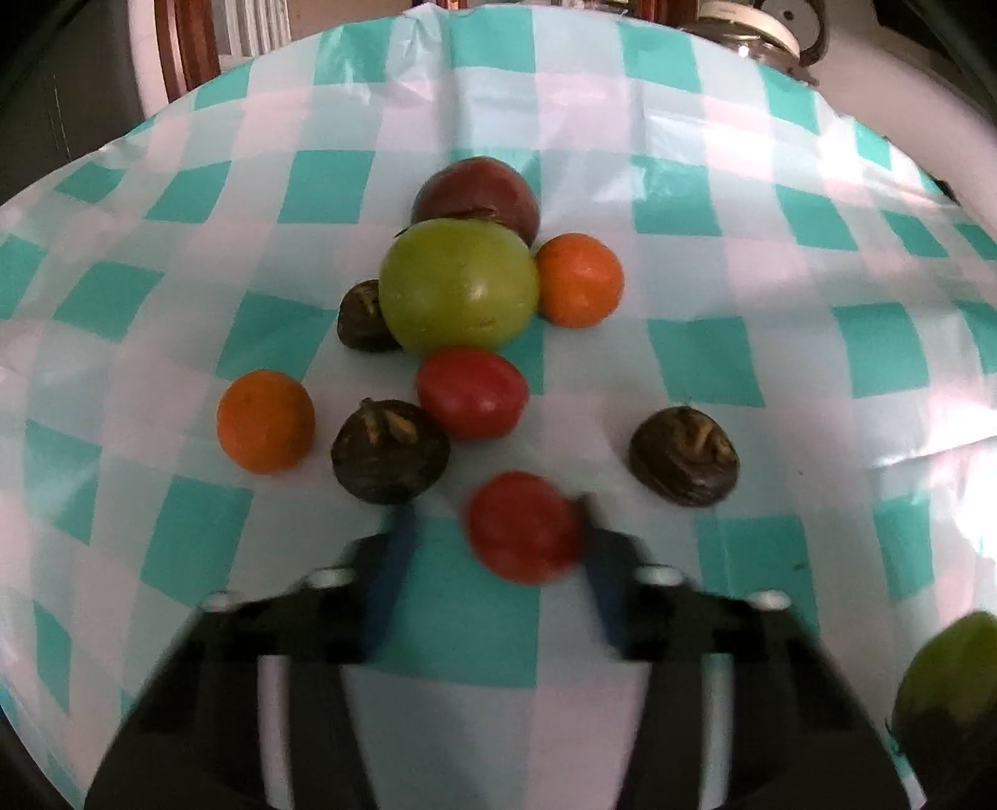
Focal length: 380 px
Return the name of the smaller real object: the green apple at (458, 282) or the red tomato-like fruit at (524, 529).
The red tomato-like fruit

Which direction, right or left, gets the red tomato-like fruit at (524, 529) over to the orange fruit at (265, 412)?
Left

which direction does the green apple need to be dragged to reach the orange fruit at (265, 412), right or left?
Left

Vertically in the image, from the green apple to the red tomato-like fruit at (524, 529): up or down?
Down

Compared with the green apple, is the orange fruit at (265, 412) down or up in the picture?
Down

